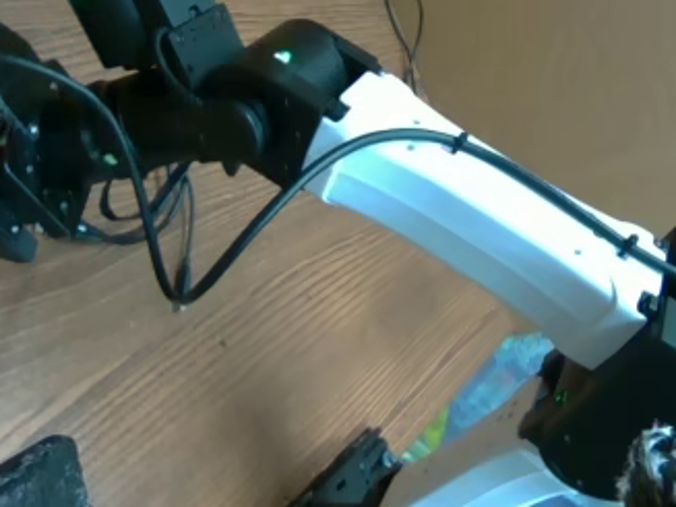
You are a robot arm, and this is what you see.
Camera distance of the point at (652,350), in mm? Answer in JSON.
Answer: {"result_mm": 295}
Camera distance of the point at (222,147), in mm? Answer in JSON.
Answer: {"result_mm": 343}
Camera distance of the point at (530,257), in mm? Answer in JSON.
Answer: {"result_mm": 317}
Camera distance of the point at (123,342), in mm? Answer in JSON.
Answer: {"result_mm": 570}
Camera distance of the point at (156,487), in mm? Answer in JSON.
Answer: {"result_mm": 565}
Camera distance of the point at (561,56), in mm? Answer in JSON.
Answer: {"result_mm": 896}
